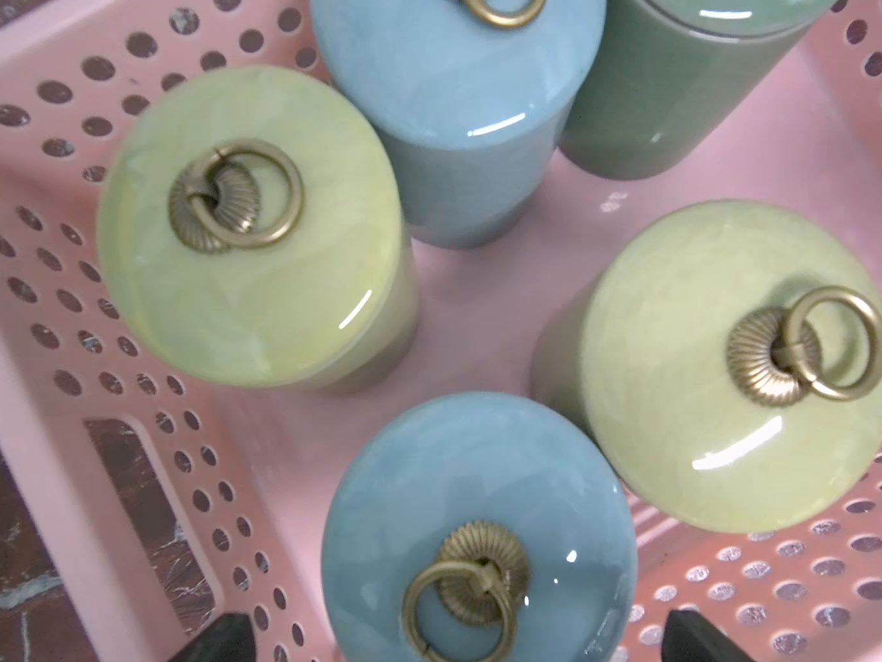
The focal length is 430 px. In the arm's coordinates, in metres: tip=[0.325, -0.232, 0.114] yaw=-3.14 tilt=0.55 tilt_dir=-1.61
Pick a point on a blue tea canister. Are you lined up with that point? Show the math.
Blue tea canister: at (479, 562)
Going straight down, the gripper lands at: (457, 626)
Offset right in the picture ≈ 0.005 m
Offset up in the picture ≈ 0.013 m
Picture right, in the arm's axes = (cos(yaw), sin(yaw)) = (cos(-3.14), sin(-3.14)) = (-1.000, -0.002)
Picture up, in the arm's axes = (-sin(yaw), cos(yaw)) = (0.002, -1.000)
Move = offset right × picture right + offset up × picture up = 0.005 × (-1.000, -0.002) + 0.013 × (0.002, -1.000) = (-0.005, -0.013) m
Target = tip + move = (0.325, -0.232) + (-0.005, -0.013) = (0.320, -0.245) m
Length of the move = √((-0.005)² + (-0.013)²) = 0.014 m
Lined up (within 0.02 m)? 0.014 < 0.02, so yes
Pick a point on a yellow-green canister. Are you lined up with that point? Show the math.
Yellow-green canister: at (738, 368)
Going straight down, the gripper lands at: (457, 626)
Offset right in the picture ≈ 0.065 m
Offset up in the picture ≈ 0.054 m
Picture right, in the arm's axes = (cos(yaw), sin(yaw)) = (cos(-3.14), sin(-3.14)) = (-1.000, -0.002)
Picture up, in the arm's axes = (-sin(yaw), cos(yaw)) = (0.002, -1.000)
Move = offset right × picture right + offset up × picture up = 0.065 × (-1.000, -0.002) + 0.054 × (0.002, -1.000) = (-0.065, -0.054) m
Target = tip + move = (0.325, -0.232) + (-0.065, -0.054) = (0.260, -0.286) m
Length of the move = √((-0.065)² + (-0.054)²) = 0.085 m
Lined up (within 0.02 m)? 0.085 ≥ 0.02, so no
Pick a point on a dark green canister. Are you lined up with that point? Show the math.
Dark green canister: at (676, 79)
Going straight down, the gripper lands at: (457, 626)
Offset right in the picture ≈ 0.070 m
Offset up in the picture ≈ 0.142 m
Picture right, in the arm's axes = (cos(yaw), sin(yaw)) = (cos(-3.14), sin(-3.14)) = (-1.000, -0.002)
Picture up, in the arm's axes = (-sin(yaw), cos(yaw)) = (0.002, -1.000)
Move = offset right × picture right + offset up × picture up = 0.070 × (-1.000, -0.002) + 0.142 × (0.002, -1.000) = (-0.070, -0.142) m
Target = tip + move = (0.325, -0.232) + (-0.070, -0.142) = (0.255, -0.374) m
Length of the move = √((-0.070)² + (-0.142)²) = 0.158 m
Lined up (within 0.02 m)? 0.158 ≥ 0.02, so no
